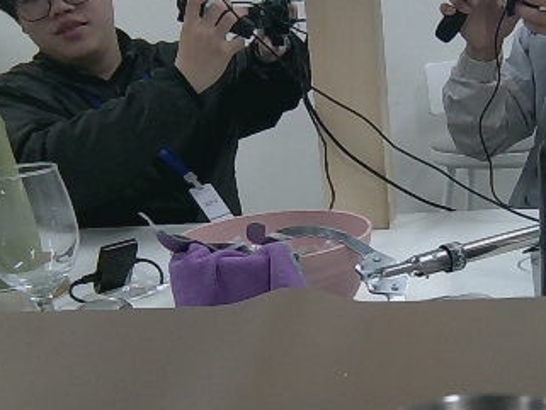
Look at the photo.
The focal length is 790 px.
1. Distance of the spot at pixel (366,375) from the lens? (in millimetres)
417 mm
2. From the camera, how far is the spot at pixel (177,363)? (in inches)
18.3 in
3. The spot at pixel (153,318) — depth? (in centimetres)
54.7 cm
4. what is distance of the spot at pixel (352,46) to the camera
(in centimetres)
108.8 cm
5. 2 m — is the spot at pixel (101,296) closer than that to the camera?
yes
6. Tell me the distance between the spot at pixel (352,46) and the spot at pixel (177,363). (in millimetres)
714 mm
